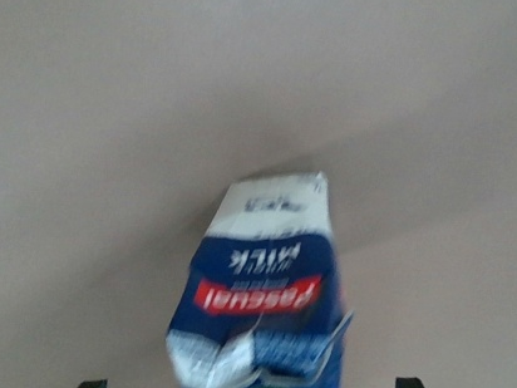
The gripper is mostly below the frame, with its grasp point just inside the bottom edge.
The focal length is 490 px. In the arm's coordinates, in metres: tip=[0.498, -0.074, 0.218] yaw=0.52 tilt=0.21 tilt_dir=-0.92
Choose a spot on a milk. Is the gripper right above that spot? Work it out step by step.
Milk: at (264, 333)
Going straight down, the gripper lands at: (253, 349)
Gap right in the image ≈ 0.004 m
Gap up in the image ≈ 0.006 m
Image right, in the arm's axes = (cos(yaw), sin(yaw)) = (cos(0.52), sin(0.52)) = (0.868, 0.497)
Image up, in the arm's axes = (-sin(yaw), cos(yaw)) = (-0.497, 0.868)
Move = gap right × image right + gap up × image up = 0.004 × (0.868, 0.497) + 0.006 × (-0.497, 0.868) = (0.000, 0.007) m
Goal = tip + move = (0.498, -0.074) + (0.000, 0.007) = (0.498, -0.067) m
Distance to move = √(0.000² + 0.007²) = 0.007 m
Lined up (within 0.02 m)? 0.007 < 0.02, so yes
